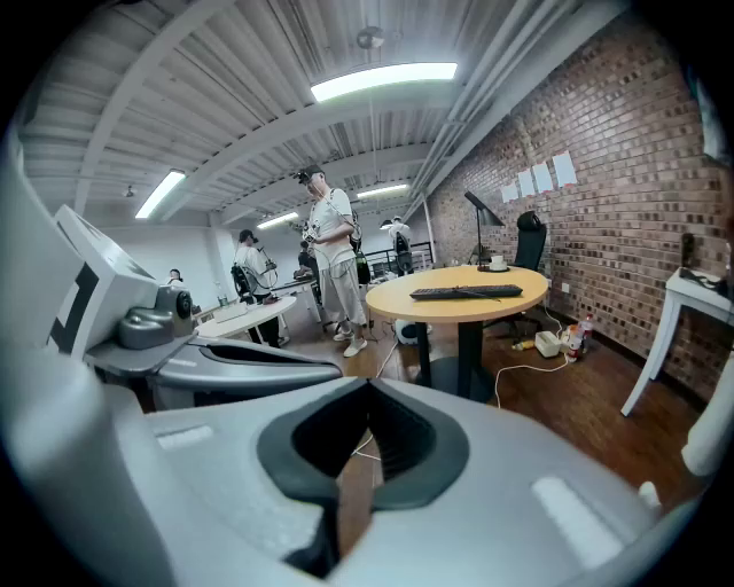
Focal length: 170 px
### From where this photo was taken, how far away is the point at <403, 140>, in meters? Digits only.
2.73

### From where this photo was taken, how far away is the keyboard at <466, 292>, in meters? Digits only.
0.63

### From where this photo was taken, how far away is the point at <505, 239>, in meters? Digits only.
2.14

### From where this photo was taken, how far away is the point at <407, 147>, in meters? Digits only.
2.95

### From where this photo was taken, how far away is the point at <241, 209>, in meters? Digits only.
3.55

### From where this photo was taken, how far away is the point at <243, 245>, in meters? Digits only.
1.93

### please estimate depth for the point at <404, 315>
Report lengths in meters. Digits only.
0.64

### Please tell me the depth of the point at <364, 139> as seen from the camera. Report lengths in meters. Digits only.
2.59

